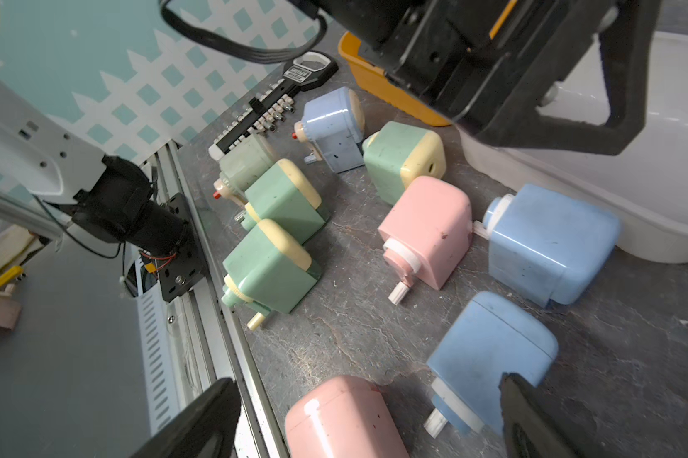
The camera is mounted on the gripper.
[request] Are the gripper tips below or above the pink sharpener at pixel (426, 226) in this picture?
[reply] Below.
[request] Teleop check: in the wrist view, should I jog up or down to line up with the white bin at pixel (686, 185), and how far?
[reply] Up by 2 cm.
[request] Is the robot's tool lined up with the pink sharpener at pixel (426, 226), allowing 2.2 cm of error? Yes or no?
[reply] No.
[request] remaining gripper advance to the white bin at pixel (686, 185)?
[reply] 17 cm.
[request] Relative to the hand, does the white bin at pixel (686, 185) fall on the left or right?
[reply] Right.
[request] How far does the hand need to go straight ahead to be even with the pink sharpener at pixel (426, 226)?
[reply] 14 cm.
